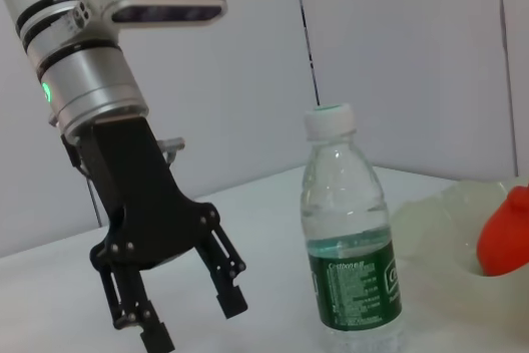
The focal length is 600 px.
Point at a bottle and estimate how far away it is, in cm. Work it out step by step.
Location: (345, 211)
Endpoints: (306, 242), (389, 227)
Span in the image = √((389 - 306)² + (242 - 227)²) = 84 px
Physical span ≈ 5.6 cm
Distance from the camera = focal length · physical span / span in the image = 600 · 5.6 / 84 = 40.0 cm
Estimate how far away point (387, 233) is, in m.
0.406
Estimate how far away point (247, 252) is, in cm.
68.1
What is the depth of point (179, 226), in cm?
36.9
